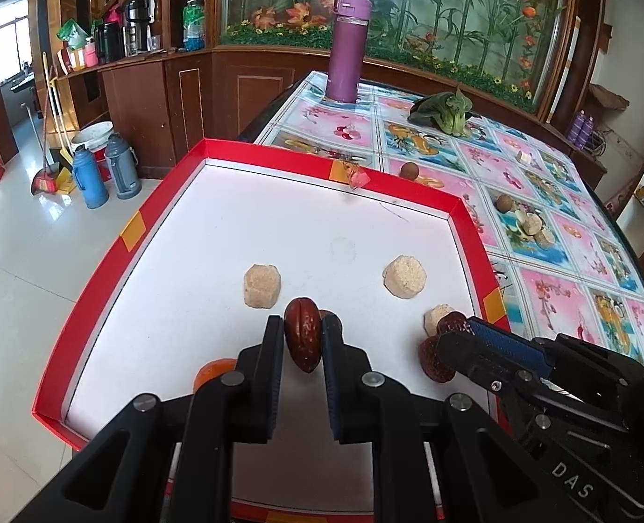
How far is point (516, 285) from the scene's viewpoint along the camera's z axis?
0.233m

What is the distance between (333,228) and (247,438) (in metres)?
0.183

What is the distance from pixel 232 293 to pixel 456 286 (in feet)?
0.563

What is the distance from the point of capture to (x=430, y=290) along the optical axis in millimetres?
207

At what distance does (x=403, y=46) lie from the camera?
1.043 m

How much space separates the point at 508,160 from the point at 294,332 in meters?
0.554

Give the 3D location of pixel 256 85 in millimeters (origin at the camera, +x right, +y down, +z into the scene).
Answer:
(-302, -841, 1163)

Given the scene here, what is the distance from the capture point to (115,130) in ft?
3.833

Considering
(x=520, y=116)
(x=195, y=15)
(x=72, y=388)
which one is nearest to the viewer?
(x=72, y=388)

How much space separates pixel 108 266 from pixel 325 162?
0.196m

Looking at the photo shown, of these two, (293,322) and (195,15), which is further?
(195,15)

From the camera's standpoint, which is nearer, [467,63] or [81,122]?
[467,63]

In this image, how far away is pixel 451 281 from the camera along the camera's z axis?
21.9cm

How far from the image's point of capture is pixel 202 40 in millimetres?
974

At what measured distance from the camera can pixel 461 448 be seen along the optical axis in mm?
51

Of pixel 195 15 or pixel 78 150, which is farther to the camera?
pixel 78 150

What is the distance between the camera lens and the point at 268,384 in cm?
7.8

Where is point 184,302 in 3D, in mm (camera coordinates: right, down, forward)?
(-83, 25, 159)

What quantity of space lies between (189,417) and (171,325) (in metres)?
0.104

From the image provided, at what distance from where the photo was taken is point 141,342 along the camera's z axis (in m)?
0.136

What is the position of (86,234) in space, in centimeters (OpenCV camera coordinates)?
(-117.7, -12.7, 108.2)

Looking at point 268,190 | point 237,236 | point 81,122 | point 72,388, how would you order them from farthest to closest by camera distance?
1. point 81,122
2. point 268,190
3. point 237,236
4. point 72,388

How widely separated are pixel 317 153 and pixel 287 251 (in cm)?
17.2
